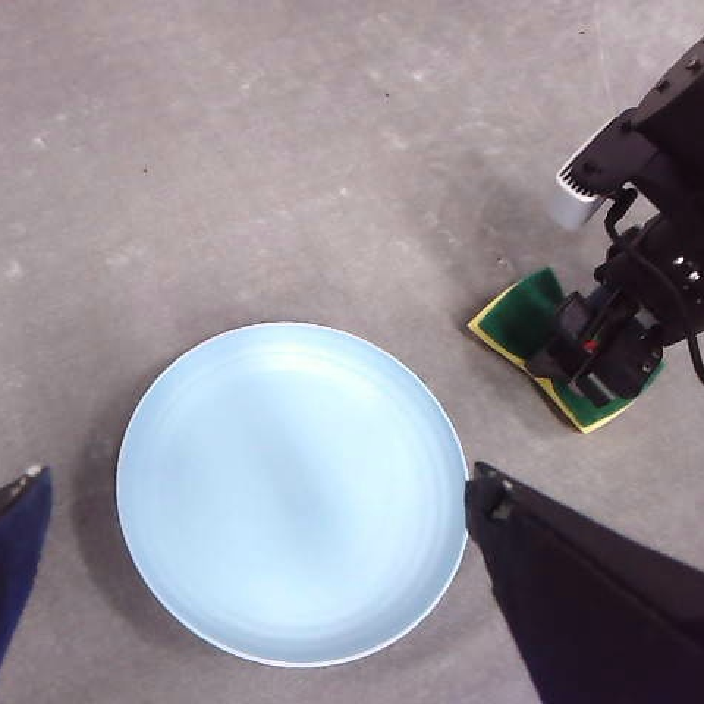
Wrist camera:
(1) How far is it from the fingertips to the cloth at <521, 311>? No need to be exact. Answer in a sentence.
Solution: The gap between the jaw tips and the cloth at <521, 311> is about 0.35m.
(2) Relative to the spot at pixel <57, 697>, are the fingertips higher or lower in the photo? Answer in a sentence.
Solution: The fingertips are higher in the photo.
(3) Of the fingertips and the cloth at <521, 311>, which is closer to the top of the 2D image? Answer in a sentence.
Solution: The cloth at <521, 311> is nearer the top of the 2D image than the fingertips.
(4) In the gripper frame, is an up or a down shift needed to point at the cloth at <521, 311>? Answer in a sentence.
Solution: In the gripper frame, the vertical direction toward the cloth at <521, 311> is down.
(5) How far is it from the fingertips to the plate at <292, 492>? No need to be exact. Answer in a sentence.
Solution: The gap between the jaw tips and the plate at <292, 492> is about 0.27m.
